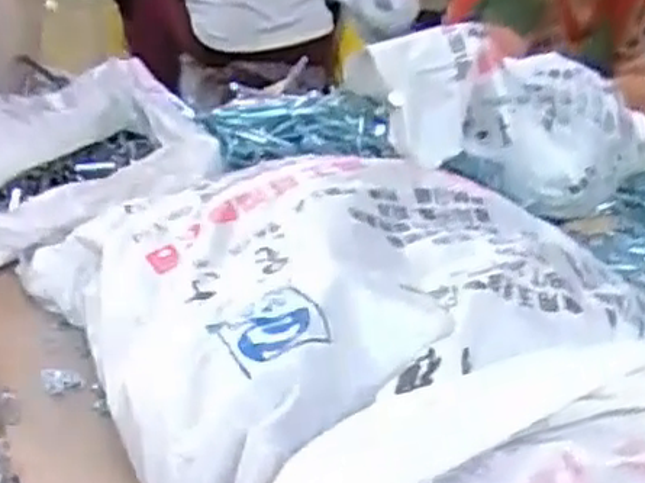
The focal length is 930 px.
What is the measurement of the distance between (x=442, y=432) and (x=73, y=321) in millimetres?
386

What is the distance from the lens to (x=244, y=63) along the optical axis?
261.2cm

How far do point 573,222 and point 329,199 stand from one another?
58.6 centimetres

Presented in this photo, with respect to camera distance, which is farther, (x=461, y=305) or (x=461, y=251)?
(x=461, y=251)

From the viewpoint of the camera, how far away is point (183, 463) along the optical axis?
52.1cm

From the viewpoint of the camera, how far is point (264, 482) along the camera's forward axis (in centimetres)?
47.6

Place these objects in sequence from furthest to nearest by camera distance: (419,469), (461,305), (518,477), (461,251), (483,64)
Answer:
(483,64), (461,251), (461,305), (518,477), (419,469)

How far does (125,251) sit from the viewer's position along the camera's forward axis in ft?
2.380

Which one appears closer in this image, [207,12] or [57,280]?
[57,280]

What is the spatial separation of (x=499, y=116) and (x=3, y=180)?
1.905ft

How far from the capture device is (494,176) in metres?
1.137

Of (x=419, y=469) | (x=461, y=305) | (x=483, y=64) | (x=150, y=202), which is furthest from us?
(x=483, y=64)

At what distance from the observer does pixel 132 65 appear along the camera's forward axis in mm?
1009

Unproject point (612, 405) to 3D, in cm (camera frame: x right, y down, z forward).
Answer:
(16.9, 9.6, 54.9)

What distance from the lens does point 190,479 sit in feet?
1.667

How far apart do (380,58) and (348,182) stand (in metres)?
0.446

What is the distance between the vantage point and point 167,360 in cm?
59.6

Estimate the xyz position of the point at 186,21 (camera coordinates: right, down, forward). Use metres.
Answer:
(-0.365, -0.586, 2.496)

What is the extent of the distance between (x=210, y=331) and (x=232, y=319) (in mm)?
16

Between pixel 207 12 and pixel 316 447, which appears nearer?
pixel 316 447

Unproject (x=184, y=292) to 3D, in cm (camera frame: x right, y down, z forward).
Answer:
(-9.7, 3.6, 64.9)

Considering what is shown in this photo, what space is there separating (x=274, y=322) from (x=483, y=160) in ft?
2.046

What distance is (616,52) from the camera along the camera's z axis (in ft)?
6.906
